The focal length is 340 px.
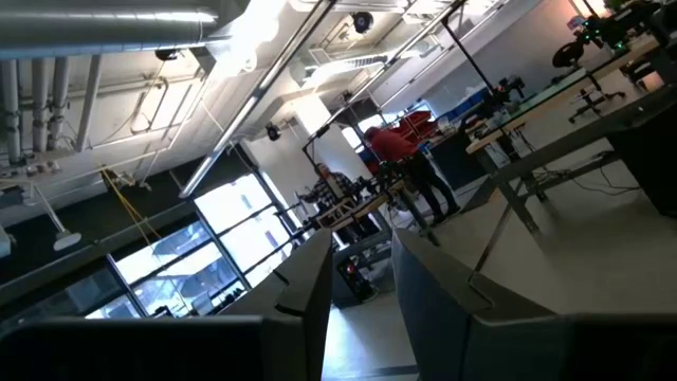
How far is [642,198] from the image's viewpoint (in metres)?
2.134

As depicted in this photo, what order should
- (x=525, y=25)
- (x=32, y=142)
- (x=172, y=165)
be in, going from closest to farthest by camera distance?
(x=32, y=142) < (x=525, y=25) < (x=172, y=165)

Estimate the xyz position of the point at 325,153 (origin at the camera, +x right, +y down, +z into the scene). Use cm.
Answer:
(-19.8, -55.3, 541.7)

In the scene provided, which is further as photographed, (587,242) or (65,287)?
(65,287)

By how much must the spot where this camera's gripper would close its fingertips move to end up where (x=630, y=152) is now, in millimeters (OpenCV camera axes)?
(1465, -201, 1609)

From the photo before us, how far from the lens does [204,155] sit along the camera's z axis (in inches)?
227.76

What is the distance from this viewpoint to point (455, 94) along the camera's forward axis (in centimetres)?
502.8

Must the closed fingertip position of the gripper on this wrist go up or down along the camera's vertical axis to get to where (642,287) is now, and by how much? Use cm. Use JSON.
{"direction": "down", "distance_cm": 42.1}

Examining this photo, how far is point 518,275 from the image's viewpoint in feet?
7.326

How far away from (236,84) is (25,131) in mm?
2161

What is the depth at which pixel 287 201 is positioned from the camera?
5.476 meters

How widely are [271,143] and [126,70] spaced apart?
8.394 ft

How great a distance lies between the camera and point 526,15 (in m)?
4.084

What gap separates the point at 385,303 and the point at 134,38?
2.855 m

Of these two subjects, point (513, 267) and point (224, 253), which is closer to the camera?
point (513, 267)

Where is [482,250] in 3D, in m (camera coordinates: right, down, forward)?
(1.225, 0.515, 2.908)

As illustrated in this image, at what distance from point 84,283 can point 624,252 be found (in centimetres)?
588.0

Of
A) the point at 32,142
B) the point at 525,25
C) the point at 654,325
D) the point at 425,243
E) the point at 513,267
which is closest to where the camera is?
the point at 654,325

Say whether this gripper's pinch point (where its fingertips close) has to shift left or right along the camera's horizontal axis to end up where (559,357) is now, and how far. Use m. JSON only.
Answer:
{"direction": "right", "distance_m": 0.016}

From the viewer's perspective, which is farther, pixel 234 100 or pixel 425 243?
pixel 234 100

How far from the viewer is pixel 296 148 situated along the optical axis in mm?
5657

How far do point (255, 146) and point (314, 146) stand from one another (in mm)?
993

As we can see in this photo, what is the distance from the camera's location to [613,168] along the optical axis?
107.15 inches

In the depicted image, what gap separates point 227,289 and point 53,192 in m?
2.677

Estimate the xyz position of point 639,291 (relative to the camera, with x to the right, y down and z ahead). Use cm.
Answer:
(133.8, 45.4, 151.6)

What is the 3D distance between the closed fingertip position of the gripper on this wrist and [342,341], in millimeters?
3181

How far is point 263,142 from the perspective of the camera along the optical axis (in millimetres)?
5653
